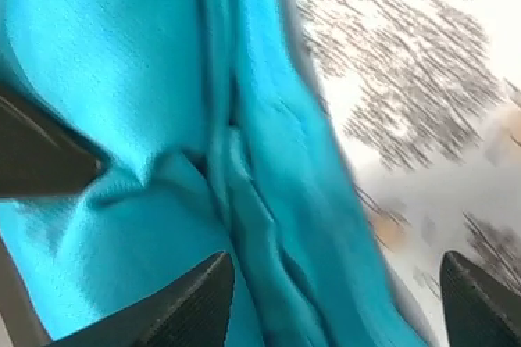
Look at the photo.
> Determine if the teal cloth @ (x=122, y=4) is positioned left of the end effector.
yes
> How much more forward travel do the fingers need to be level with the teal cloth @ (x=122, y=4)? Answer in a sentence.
For the fingertips to be even with the teal cloth @ (x=122, y=4), the arm must advance 0.05 m.
